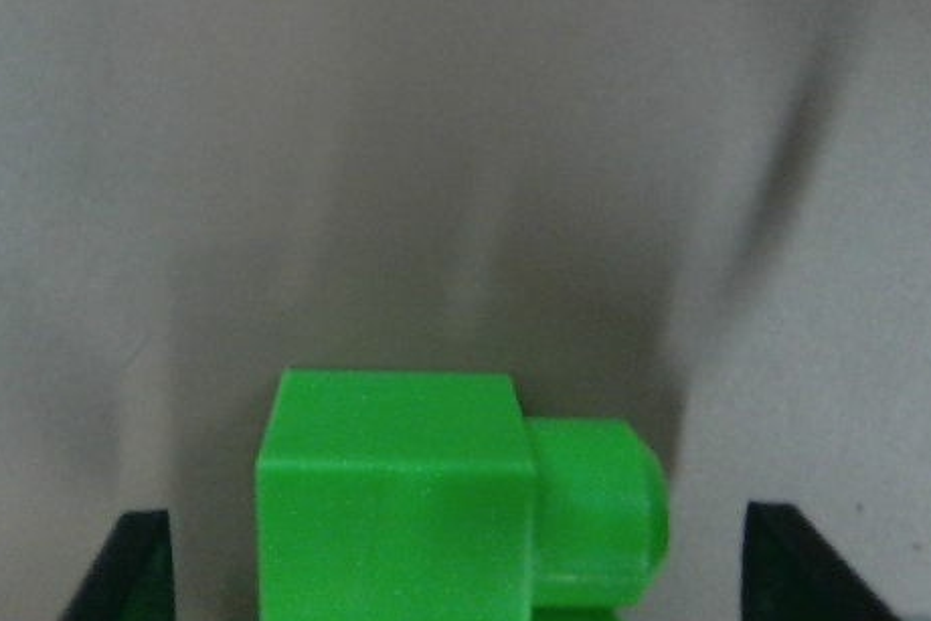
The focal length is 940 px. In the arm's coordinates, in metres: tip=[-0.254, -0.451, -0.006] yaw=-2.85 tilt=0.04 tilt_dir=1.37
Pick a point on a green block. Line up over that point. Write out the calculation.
Green block: at (430, 514)
Going straight down, the gripper lands at: (451, 528)
Error right in the picture ≈ -0.005 m
Error up in the picture ≈ 0.019 m
Picture right, in the arm's axes = (cos(yaw), sin(yaw)) = (cos(-2.85), sin(-2.85)) = (-0.958, -0.287)
Picture up, in the arm's axes = (-sin(yaw), cos(yaw)) = (0.287, -0.958)
Move = error right × picture right + error up × picture up = -0.005 × (-0.958, -0.287) + 0.019 × (0.287, -0.958) = (0.010, -0.017) m
New position = tip + move = (-0.254, -0.451) + (0.010, -0.017) = (-0.244, -0.468) m
Length of the move = √(0.010² + (-0.017)²) = 0.01972 m
Lined up before the move (within 0.02 m)? 0.01972 < 0.02, so yes
